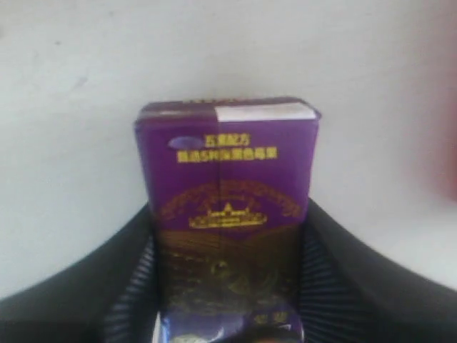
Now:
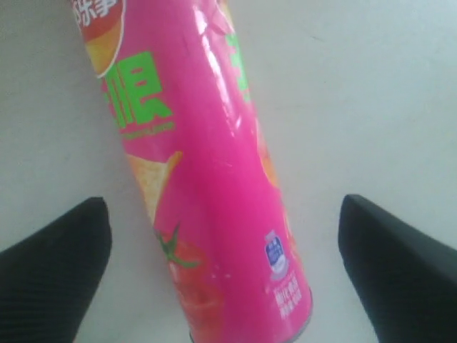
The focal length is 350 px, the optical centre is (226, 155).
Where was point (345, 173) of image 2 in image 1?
out of view
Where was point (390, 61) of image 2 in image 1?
out of view
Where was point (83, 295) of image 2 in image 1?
on the gripper
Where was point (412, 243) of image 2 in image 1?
on the gripper
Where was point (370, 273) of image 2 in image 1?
on the gripper
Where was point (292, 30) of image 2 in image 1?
out of view
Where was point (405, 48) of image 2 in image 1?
out of view
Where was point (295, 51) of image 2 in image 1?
out of view
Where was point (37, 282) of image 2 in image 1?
on the gripper
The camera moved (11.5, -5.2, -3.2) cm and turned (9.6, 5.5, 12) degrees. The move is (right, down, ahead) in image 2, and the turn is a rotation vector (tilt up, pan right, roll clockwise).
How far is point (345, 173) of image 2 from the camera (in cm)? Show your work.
Match in image 1: out of view, so can't triangulate
Depth ≈ 23.2 cm
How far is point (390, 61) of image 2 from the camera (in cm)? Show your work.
Match in image 1: out of view, so can't triangulate
Depth ≈ 23.7 cm
